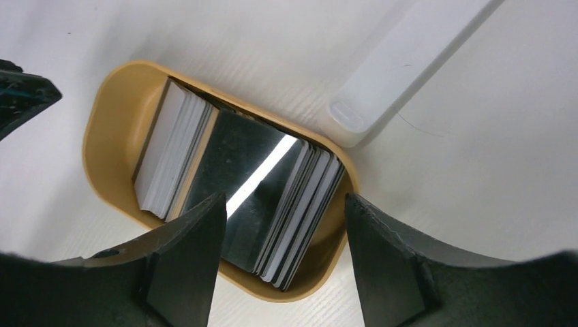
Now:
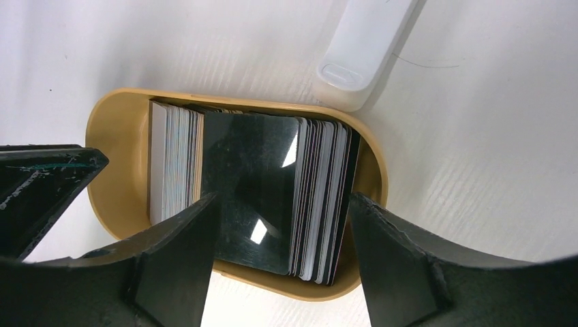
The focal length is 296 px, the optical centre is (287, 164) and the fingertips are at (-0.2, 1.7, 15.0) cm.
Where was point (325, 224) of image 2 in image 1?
[298, 236]
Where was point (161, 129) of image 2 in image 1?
[174, 109]
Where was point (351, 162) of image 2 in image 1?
[334, 190]
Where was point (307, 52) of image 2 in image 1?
[322, 83]
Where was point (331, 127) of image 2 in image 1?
[327, 156]
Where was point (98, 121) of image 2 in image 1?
[114, 80]
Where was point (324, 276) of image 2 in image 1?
[282, 281]
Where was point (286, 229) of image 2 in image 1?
[263, 232]
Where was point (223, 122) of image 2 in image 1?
[234, 122]
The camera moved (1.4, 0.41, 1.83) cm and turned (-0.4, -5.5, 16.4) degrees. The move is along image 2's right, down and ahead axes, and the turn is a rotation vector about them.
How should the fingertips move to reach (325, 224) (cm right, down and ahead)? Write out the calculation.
Match in image 1: (298, 236)
Lens distortion: small
Without the rotation = (298, 236) rotated by (0.4, 5.5, -16.4) degrees = (346, 224)
Disparity in x = 346 − 325 = 21 px
Pixels from centre = 346 − 287 = 59 px
Depth = (focal length × move right − pixels from centre × move ahead) ÷ disparity = (296 × 1.4 − 59 × 1.83) ÷ 21 = (414.4 − 107.97) ÷ 21 = 306.43 ÷ 21 = 14.6 cm
Right of the camera = (x − centre x) × depth ÷ focal length = (325 − 287) × 14.6 ÷ 296 = 1.9 cm
Down from the camera = (y − centre y) × depth ÷ focal length = (224 − 164) × 14.6 ÷ 296 = 3.0 cm
Offset = (right, down, depth) − fingertips = (1.9, 3.0, 14.6) − (-0.2, 1.7, 15.0) = (2.1, 1.3, -0.4) cm
Would the fingertips close on that exact spot? maybe
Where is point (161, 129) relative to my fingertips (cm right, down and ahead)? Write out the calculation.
Match in image 1: (174, 109)
Lens distortion: small
Without the rotation = (174, 109) rotated by (0.4, 5.5, -16.4) degrees = (194, 138)
Disparity in x = 194 − 161 = 33 px
Pixels from centre = 194 − 287 = -93 px
Depth = (focal length × move right − pixels from centre × move ahead) ÷ disparity = (296 × 1.4 − (-93) × 1.83) ÷ 33 = (414.4 − (-170.19)) ÷ 33 = 584.59 ÷ 33 = 17.7 cm
Right of the camera = (x − centre x) × depth ÷ focal length = (161 − 287) × 17.7 ÷ 296 = -7.5 cm
Down from the camera = (y − centre y) × depth ÷ focal length = (129 − 164) × 17.7 ÷ 296 = -2.1 cm
Offset = (right, down, depth) − fingertips = (-7.5, -2.1, 17.7) − (-0.2, 1.7, 15.0) = (-7.3, -3.8, 2.7) cm
Would the fingertips close on that exact spot? no
